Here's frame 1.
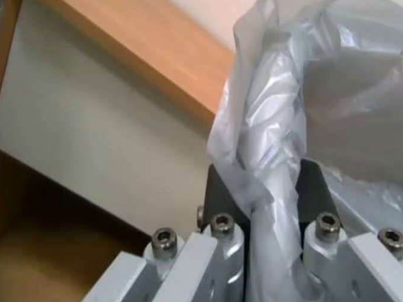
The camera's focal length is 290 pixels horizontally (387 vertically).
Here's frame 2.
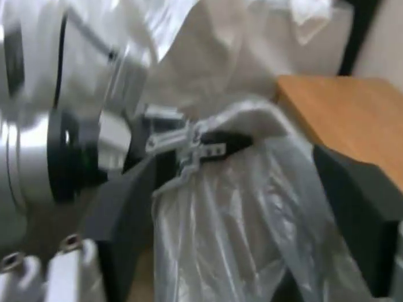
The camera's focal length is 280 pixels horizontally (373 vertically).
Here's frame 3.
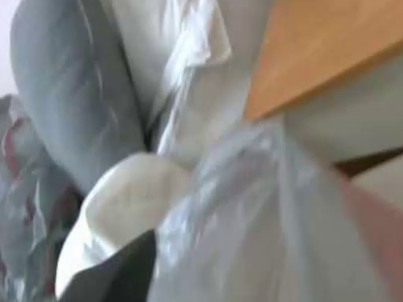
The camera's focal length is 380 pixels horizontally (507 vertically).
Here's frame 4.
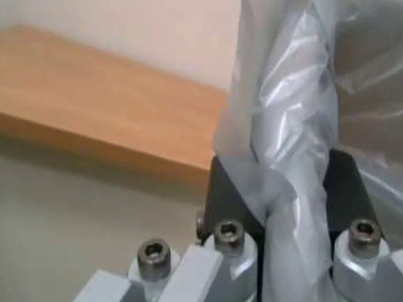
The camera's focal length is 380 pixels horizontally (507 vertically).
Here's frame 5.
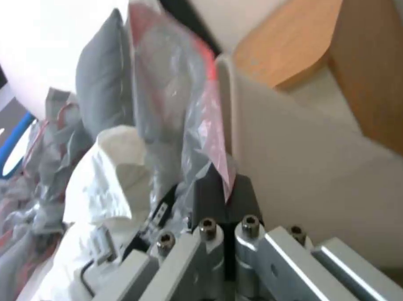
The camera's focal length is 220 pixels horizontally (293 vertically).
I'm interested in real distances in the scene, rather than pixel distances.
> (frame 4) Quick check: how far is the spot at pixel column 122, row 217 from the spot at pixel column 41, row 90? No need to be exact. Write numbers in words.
twelve centimetres
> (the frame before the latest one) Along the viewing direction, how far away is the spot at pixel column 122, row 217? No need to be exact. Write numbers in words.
thirty-three centimetres
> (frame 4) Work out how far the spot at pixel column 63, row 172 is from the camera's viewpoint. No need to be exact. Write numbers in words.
thirty-one centimetres
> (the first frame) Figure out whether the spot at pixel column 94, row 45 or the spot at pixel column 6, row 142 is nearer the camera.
the spot at pixel column 94, row 45
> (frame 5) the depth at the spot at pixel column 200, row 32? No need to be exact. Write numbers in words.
eighty-one centimetres
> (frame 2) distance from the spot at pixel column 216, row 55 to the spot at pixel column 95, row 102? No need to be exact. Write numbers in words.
twenty-two centimetres
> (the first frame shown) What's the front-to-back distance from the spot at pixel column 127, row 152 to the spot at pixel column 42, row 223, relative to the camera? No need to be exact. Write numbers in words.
twenty-four centimetres
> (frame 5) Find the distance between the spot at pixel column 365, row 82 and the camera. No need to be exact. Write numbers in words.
thirty-six centimetres
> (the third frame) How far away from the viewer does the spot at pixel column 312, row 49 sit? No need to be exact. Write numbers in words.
forty-eight centimetres
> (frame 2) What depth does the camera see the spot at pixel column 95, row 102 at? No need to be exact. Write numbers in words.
forty-nine centimetres
